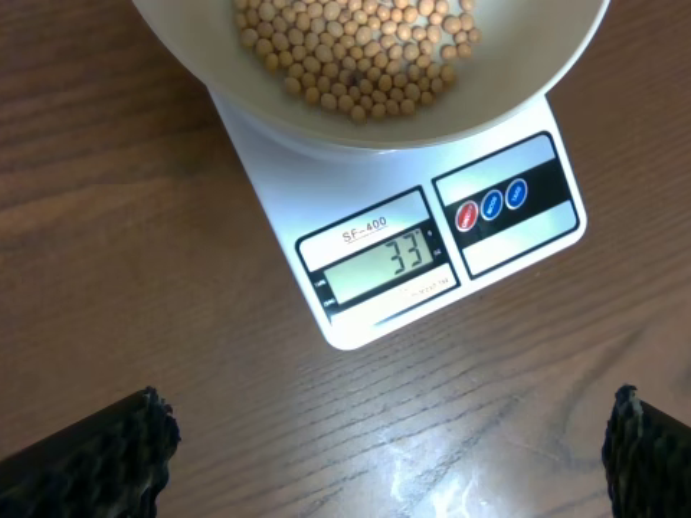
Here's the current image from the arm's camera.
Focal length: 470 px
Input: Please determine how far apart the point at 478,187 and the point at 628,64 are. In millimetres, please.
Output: ~126 mm
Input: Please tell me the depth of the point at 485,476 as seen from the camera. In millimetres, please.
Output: ~253 mm
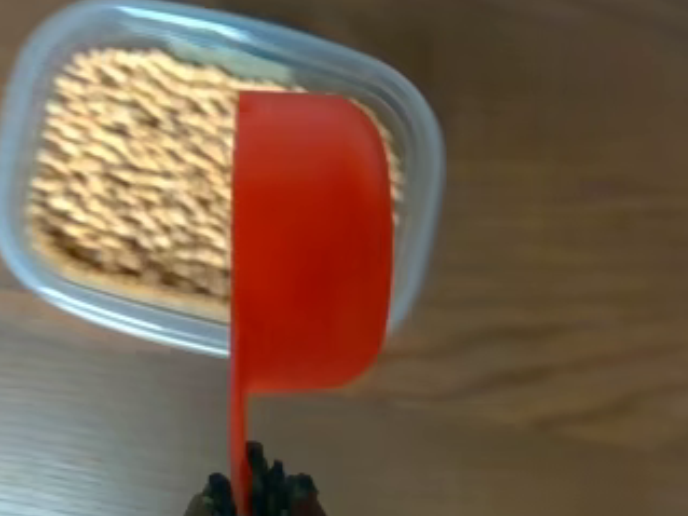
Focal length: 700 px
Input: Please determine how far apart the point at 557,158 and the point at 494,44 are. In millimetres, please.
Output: ~62 mm
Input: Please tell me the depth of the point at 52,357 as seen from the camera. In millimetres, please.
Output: ~303 mm
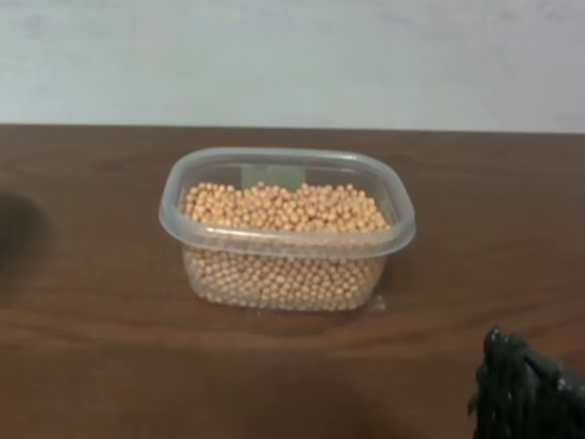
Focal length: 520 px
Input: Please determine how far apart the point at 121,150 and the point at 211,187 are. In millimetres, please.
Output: ~210 mm
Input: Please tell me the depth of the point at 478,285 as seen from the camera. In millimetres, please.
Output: ~391 mm
